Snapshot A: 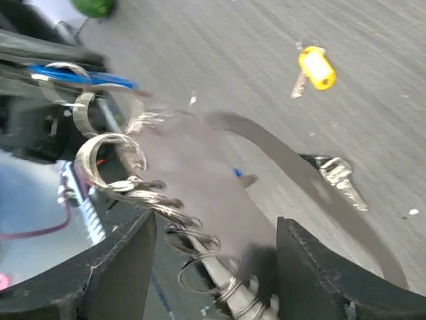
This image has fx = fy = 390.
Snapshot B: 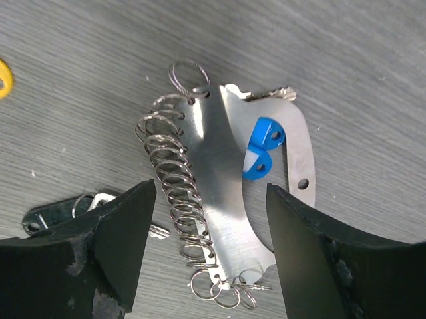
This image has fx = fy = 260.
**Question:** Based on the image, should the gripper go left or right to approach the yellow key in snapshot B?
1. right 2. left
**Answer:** 2.

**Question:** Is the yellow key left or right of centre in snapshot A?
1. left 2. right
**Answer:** 2.

